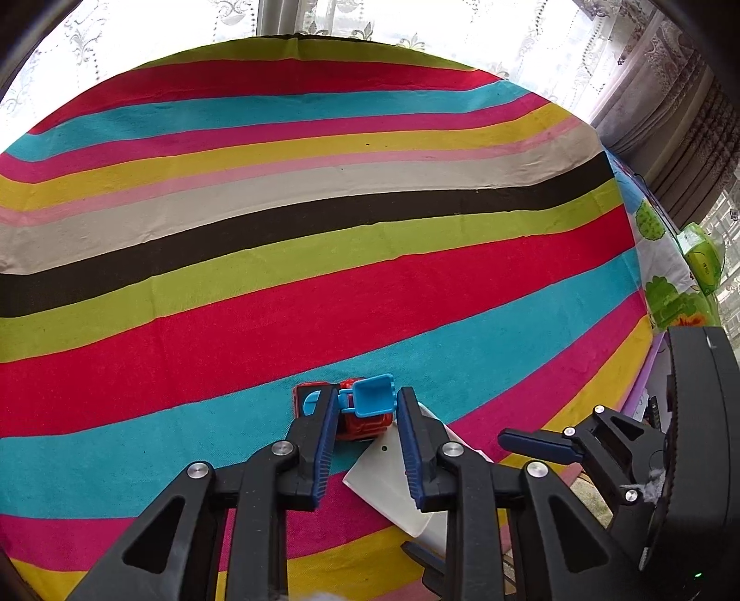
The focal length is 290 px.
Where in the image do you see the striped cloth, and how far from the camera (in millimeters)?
(324,222), 240 millimeters

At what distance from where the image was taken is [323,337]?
188 mm

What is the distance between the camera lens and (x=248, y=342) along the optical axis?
0.177m

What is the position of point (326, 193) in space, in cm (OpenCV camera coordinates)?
(-3.8, -12.5, 26.0)

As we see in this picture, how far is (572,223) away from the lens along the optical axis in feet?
1.090

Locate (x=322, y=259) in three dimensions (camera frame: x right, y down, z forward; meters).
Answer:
(-0.033, -0.047, 0.219)

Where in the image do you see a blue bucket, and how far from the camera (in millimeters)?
(373, 396), 126 millimeters

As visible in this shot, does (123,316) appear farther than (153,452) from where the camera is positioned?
Yes

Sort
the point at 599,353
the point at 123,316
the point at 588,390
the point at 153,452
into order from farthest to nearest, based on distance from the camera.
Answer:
the point at 599,353 → the point at 588,390 → the point at 123,316 → the point at 153,452

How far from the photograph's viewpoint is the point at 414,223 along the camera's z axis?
0.261m

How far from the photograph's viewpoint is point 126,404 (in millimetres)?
136

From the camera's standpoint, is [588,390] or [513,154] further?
[513,154]

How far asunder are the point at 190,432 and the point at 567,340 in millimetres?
321

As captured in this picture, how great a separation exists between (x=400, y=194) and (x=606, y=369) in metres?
0.296

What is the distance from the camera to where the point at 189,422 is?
0.472ft

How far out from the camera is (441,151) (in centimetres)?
34.0

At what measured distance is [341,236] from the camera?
0.770 feet

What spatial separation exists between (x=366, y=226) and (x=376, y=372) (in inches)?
5.28

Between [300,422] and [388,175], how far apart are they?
0.934ft
